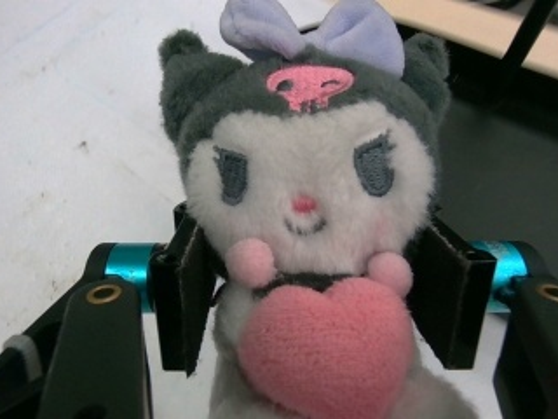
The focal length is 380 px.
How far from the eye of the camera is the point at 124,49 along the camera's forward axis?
1.131ft

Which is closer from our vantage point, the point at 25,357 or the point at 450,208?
the point at 25,357

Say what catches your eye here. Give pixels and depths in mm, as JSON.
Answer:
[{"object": "small plush toy", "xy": [304, 199], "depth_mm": 79}]

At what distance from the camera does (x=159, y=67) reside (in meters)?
0.328

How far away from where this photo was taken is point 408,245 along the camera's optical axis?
3.49 inches

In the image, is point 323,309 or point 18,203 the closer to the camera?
point 323,309

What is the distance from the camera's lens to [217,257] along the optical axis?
0.091 meters

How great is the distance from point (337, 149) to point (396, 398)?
48 millimetres

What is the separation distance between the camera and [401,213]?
3.27 inches

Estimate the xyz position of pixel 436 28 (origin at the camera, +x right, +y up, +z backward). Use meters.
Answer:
(0.141, 0.162, -0.345)

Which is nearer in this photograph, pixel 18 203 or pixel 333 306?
pixel 333 306

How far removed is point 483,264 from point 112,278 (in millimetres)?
73

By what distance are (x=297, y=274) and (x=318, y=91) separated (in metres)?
0.041

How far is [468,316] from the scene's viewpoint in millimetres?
80

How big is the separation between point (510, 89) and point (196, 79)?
252 mm

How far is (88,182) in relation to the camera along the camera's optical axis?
27.2 centimetres

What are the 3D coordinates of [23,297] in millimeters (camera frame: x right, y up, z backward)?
(-162, -56, -231)

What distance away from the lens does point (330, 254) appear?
0.263 ft
